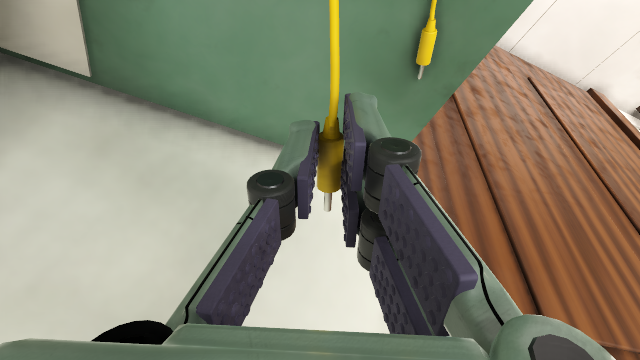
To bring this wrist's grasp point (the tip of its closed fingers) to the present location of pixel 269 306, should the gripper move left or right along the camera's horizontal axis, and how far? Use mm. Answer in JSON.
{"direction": "left", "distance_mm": 47}

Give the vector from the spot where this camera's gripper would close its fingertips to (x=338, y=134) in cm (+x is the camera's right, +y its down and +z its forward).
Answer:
(0.4, -1.0, 0.5)

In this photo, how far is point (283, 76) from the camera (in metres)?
0.297

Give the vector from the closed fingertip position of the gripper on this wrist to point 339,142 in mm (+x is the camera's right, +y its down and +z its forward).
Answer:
(4, -7, 4)

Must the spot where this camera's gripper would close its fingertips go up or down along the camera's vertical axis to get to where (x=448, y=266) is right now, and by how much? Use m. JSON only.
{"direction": "down", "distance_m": 0.025}

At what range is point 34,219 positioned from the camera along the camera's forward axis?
0.760ft

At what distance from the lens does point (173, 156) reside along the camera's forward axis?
311mm

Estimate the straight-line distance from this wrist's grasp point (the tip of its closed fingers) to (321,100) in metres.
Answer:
0.199

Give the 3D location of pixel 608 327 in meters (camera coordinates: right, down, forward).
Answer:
(0.351, 0.179, 0.376)

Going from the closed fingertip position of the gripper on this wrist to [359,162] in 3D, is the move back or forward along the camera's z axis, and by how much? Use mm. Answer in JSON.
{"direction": "back", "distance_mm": 34}

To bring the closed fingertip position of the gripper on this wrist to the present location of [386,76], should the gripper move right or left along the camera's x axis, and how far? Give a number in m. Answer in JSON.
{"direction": "right", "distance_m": 0.058}

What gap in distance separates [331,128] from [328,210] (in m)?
0.047

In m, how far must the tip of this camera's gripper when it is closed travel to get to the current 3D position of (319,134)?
0.014

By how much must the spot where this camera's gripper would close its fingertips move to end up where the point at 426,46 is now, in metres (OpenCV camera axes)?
(0.084, -0.101, 0.126)

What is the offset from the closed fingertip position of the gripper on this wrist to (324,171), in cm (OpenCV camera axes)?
(-0.2, 0.6, 1.2)

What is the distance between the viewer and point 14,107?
0.913ft

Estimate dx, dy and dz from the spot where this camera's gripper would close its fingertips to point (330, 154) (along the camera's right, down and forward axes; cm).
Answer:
(0.0, -0.2, 0.6)

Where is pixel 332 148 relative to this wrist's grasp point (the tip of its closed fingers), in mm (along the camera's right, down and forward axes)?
(1, -4, 5)
